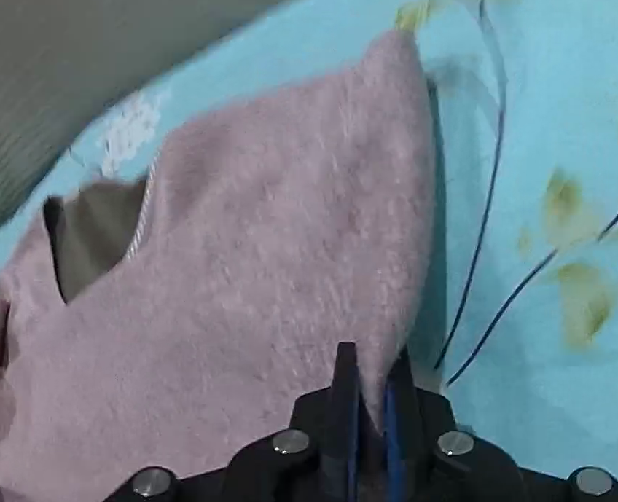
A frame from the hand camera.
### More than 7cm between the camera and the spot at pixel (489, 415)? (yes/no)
Yes.

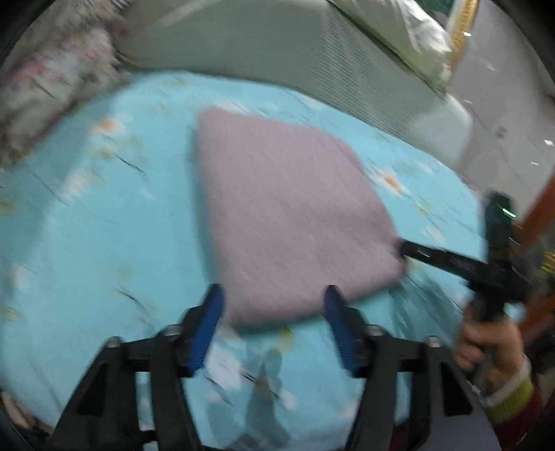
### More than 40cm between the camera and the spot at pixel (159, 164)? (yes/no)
No.

